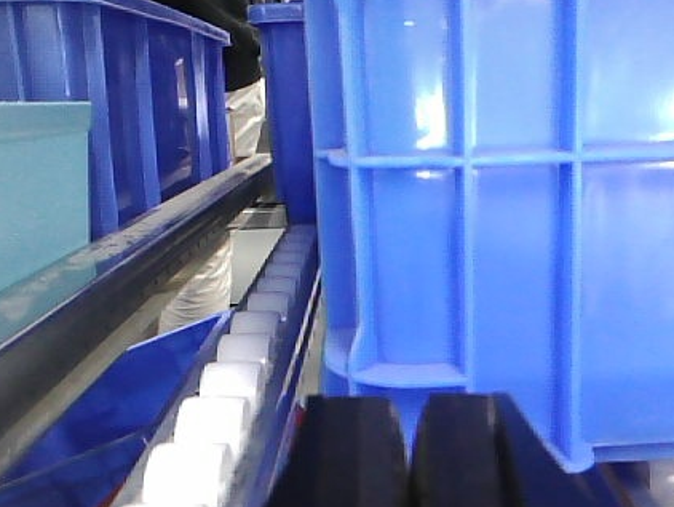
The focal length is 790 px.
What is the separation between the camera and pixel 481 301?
0.232 m

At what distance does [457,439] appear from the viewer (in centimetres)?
9.7

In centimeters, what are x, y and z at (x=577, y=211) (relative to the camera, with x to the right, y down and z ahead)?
(6.7, -1.2, 21.6)

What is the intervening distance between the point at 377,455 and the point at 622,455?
187 mm

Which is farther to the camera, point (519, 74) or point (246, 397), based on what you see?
point (246, 397)

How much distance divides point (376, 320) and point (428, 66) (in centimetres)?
7.7

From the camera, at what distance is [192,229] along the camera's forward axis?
0.600 metres

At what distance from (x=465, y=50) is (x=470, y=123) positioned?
2.0 cm

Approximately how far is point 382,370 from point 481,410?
0.137 metres

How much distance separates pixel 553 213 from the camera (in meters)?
0.222

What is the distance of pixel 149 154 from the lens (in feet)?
1.981

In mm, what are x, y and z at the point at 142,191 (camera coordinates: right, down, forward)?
(-142, -46, 595)

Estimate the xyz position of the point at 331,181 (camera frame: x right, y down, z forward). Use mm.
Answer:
(-2, -22, 240)

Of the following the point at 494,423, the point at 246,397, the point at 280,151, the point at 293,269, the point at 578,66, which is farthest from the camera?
the point at 280,151

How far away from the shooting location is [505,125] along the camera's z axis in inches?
8.48

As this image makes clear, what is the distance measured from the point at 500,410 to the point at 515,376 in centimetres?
14.1

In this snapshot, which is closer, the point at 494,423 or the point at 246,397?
the point at 494,423

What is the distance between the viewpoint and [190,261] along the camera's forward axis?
596 millimetres

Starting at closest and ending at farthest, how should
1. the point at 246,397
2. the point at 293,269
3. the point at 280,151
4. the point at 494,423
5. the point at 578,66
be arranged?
the point at 494,423, the point at 578,66, the point at 246,397, the point at 293,269, the point at 280,151

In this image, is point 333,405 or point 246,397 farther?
point 246,397

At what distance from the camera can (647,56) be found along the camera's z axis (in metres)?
0.209

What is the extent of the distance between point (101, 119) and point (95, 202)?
5.3cm

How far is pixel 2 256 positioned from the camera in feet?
1.311
